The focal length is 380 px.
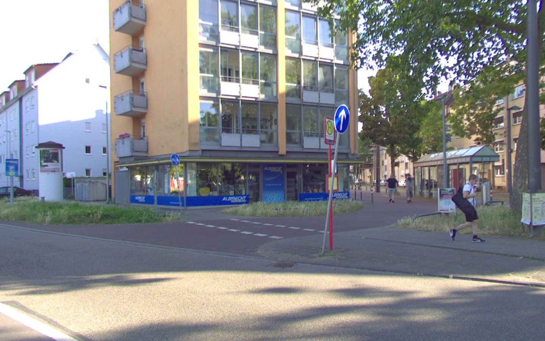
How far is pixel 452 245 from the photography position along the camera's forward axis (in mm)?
8793

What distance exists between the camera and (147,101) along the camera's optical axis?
2461cm

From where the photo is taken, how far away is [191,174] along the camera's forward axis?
21.4m

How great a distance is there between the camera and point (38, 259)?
8266 millimetres

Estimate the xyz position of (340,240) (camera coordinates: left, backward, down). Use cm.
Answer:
(-189, -1039, 188)

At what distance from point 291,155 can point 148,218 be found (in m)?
9.70

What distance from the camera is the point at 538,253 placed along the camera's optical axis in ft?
25.0

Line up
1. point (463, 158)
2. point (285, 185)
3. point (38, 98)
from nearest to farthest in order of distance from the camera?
point (463, 158), point (285, 185), point (38, 98)

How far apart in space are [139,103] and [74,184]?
582 inches

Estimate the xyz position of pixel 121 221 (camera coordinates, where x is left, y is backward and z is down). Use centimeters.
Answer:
(595, -1521, 197)

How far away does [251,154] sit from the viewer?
70.7 feet

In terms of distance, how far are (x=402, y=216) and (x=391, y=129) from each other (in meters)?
17.9

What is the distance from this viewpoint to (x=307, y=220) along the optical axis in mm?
15723

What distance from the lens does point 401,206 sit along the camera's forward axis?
20783mm

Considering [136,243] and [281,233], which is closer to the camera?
[136,243]

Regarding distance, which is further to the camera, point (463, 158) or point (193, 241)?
point (463, 158)

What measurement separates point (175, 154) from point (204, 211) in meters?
3.49

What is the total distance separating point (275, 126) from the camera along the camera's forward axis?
74.1 feet

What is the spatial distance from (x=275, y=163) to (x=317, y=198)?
12.8 feet

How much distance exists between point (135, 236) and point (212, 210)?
9.17m

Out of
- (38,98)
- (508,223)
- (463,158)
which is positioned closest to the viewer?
(508,223)

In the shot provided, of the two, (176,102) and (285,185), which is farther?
(285,185)

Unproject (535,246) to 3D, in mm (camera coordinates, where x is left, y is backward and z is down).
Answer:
(-6055, -8372, 1705)
